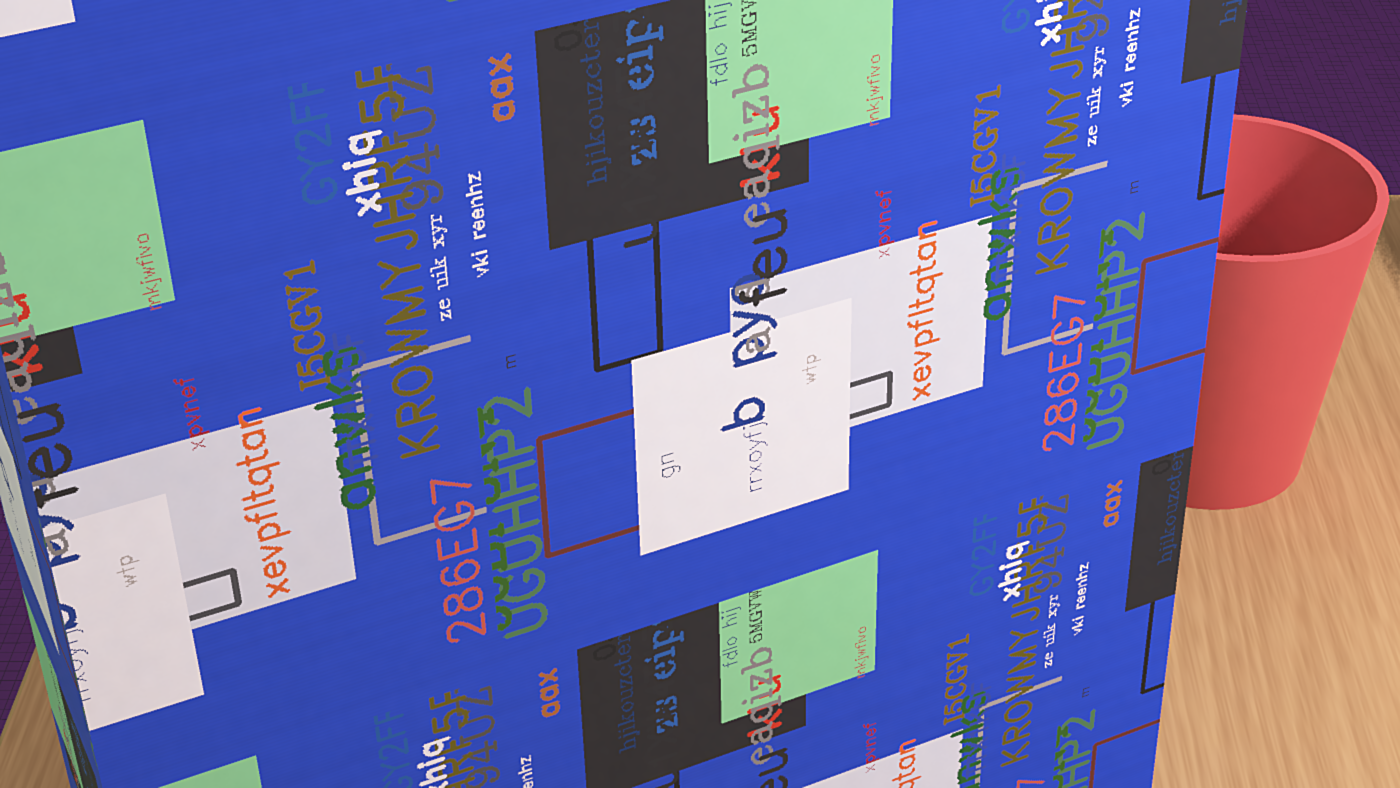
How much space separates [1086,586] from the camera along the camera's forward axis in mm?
405

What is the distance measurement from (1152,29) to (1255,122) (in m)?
0.321

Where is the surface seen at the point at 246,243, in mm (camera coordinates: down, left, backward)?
(-19, 58, -296)

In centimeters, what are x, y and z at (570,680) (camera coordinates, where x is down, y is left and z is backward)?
(4.5, 2.0, -36.1)

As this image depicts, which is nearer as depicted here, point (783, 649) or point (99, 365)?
point (99, 365)

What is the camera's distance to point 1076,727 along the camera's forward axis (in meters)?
0.425

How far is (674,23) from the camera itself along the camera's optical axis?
0.308 metres

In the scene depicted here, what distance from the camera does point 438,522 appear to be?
33.3 cm

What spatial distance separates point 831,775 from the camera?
15.78 inches

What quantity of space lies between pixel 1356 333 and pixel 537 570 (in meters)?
0.445

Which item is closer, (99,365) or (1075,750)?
(99,365)

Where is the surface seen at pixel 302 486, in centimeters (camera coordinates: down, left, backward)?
(1.3, 5.5, -31.9)

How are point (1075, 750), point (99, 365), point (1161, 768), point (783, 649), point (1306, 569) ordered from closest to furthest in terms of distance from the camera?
1. point (99, 365)
2. point (783, 649)
3. point (1075, 750)
4. point (1161, 768)
5. point (1306, 569)

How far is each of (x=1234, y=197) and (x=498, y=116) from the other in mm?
405

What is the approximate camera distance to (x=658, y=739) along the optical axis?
377 millimetres

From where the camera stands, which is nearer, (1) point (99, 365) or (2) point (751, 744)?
(1) point (99, 365)

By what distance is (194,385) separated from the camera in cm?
30.3

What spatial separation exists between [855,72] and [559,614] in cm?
9.4

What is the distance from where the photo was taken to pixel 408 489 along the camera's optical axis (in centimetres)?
32.8

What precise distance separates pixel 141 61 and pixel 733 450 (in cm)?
11.5

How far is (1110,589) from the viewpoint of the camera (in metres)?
0.409

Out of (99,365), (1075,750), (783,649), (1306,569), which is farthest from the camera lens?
(1306,569)

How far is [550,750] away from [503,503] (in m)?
0.051
